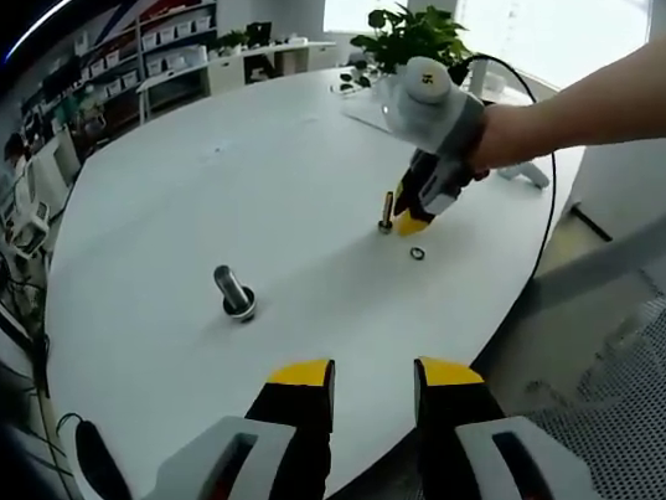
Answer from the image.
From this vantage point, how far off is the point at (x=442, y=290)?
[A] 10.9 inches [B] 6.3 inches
A
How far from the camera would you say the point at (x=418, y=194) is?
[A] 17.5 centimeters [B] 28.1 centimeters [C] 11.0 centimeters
B
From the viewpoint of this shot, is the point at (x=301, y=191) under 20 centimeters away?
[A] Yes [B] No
B
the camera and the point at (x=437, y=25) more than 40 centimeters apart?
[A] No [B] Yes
B
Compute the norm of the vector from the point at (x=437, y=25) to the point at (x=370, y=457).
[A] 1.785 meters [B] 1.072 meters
B
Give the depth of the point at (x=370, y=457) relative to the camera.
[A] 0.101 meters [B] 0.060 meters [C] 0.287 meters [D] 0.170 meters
D
